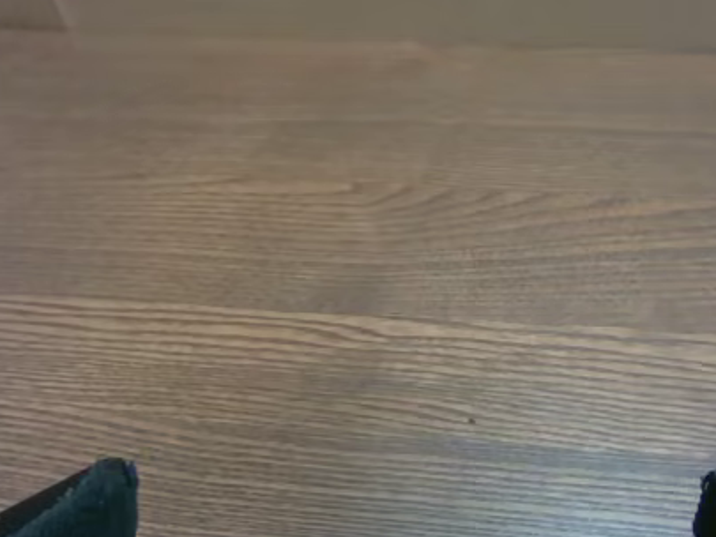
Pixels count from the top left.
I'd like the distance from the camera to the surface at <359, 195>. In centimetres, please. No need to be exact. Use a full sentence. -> The surface at <359, 195> sits 39 centimeters from the camera.
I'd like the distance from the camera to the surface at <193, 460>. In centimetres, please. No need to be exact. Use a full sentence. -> The surface at <193, 460> sits 25 centimeters from the camera.
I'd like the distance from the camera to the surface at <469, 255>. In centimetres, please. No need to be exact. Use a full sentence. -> The surface at <469, 255> sits 34 centimeters from the camera.
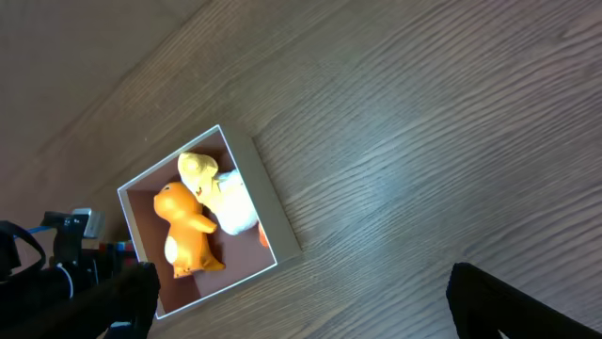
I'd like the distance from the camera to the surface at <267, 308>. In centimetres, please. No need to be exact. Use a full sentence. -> The surface at <267, 308> sits 44 centimeters from the camera.
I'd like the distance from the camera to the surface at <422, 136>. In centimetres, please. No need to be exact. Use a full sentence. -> The surface at <422, 136> sits 40 centimeters from the camera.
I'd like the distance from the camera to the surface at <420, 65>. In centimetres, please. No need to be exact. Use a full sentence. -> The surface at <420, 65> sits 40 centimeters from the camera.
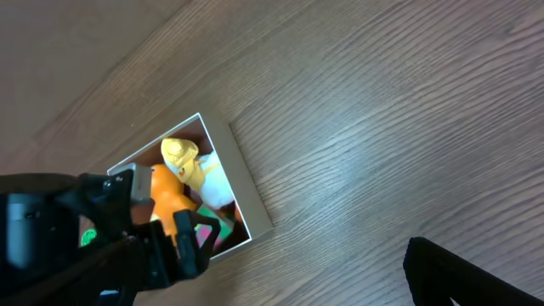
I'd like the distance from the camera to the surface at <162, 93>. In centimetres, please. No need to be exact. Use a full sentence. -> The surface at <162, 93> sits 53 centimeters from the camera.
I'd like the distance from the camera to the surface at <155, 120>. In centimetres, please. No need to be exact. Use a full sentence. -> The surface at <155, 120> sits 53 centimeters from the camera.
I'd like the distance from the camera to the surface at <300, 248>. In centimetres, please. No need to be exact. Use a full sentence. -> The surface at <300, 248> sits 42 centimeters from the camera.
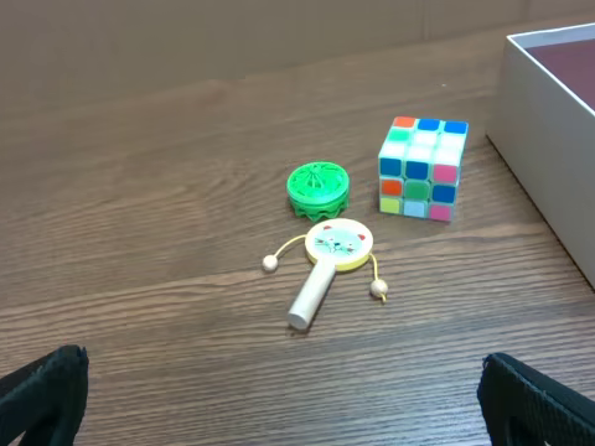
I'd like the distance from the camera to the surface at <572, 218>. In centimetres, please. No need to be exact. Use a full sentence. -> The surface at <572, 218> sits 27 centimeters from the camera.
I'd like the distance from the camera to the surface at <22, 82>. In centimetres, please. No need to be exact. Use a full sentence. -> The surface at <22, 82> sits 56 centimeters from the camera.
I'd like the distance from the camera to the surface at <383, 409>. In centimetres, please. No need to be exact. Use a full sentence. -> The surface at <383, 409> sits 22 centimeters from the camera.
